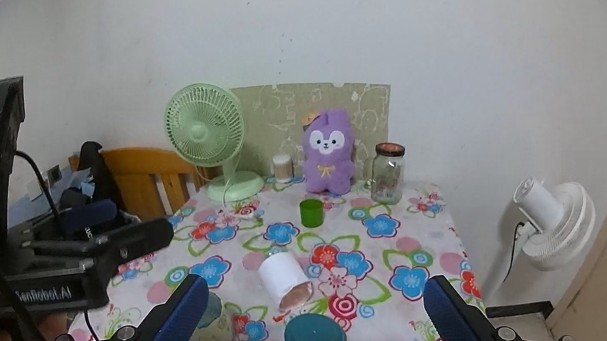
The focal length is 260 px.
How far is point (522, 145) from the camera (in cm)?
61.7
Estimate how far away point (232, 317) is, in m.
0.37
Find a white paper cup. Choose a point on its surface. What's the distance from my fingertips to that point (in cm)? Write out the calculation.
Where the fingertips would meet: at (317, 274), depth ≈ 12.9 cm
White paper cup: at (285, 279), depth ≈ 35.6 cm
Forward = object depth − fingertip depth = 35.6 − 12.9 = 22.7 cm
Right of the fingertips ≈ -4.3 cm
Down from the fingertips ≈ 7.2 cm
Straight-line distance = √(forward² + right² + down²) = √(22.7² + (-4.3)² + 7.2²) = 24.2 cm
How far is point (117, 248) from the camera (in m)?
0.10
